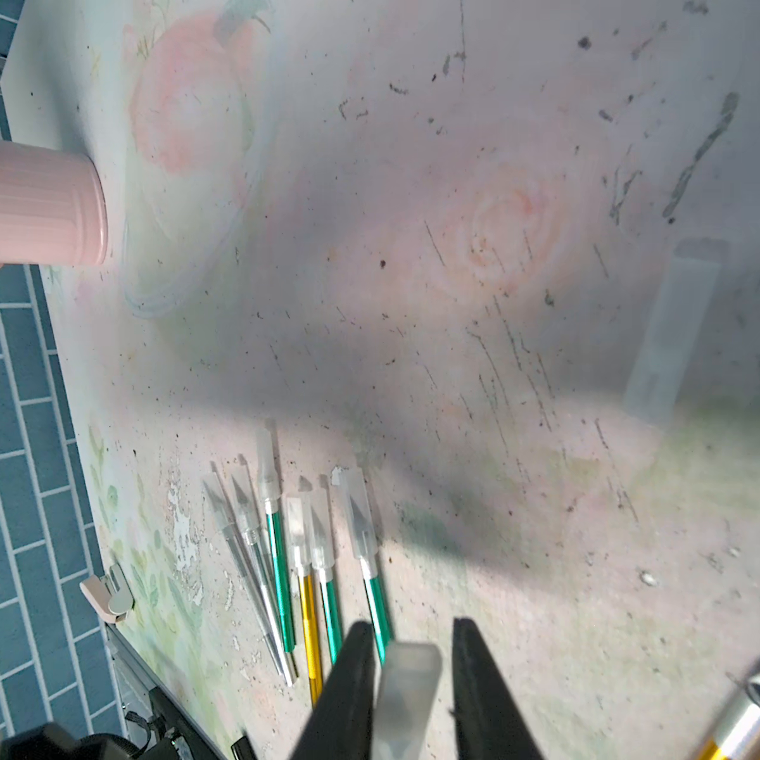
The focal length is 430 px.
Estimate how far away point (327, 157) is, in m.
0.193
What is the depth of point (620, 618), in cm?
14.4
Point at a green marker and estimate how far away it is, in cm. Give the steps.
Location: (268, 479)
Opposite edges: (261, 430), (292, 650)
Span in the image = sqrt((292 - 261)**2 + (650 - 430)**2) = 222 px
Physical span ~ 13.9 cm
Depth = focal length * physical span / span in the image = 430 * 13.9 / 222 = 26.9 cm
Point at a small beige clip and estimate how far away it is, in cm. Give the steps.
Location: (108, 592)
Opposite edges: (100, 578), (122, 619)
Span in the image = sqrt((122 - 100)**2 + (619 - 578)**2) = 47 px
Physical span ~ 5.8 cm
Depth = focal length * physical span / span in the image = 430 * 5.8 / 47 = 53.1 cm
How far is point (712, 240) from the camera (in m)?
0.111
